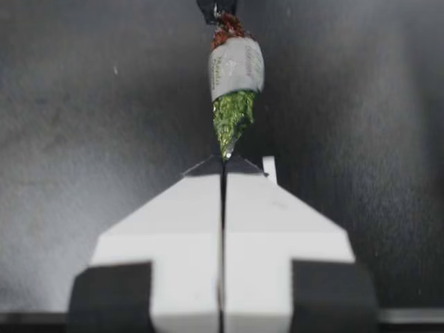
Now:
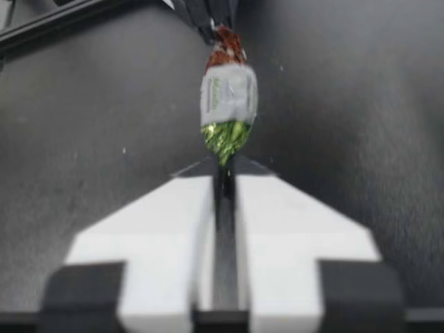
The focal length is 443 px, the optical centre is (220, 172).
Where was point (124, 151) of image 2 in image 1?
[115, 71]
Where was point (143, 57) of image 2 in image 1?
out of view
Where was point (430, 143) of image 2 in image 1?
[418, 120]
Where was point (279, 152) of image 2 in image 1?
[274, 101]
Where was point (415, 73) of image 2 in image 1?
[418, 45]
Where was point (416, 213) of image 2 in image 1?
[393, 184]
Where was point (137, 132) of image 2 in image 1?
[130, 52]
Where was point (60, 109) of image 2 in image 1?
[45, 10]
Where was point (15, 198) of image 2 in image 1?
out of view
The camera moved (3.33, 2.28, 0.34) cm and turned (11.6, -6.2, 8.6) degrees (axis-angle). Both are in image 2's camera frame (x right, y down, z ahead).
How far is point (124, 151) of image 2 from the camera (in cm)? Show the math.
Match in image 1: (115, 71)
Lens distortion: small
Corrected for the turn = (115, 71) rotated by (-11.6, 6.2, -8.6) degrees = (160, 176)
Shift in x = 160 - 124 = 36 px
Pixels from centre = 160 - 220 = -60 px
Depth = (focal length * move right - pixels from centre * move ahead) / shift = (443 * 3.33 - (-60) * 0.34) / 36 = (1475.19 - (-20.4)) / 36 = 1495.59 / 36 = 41.5 cm
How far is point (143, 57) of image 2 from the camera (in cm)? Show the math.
Match in image 1: out of view, so can't triangulate
Depth: about 48.7 cm
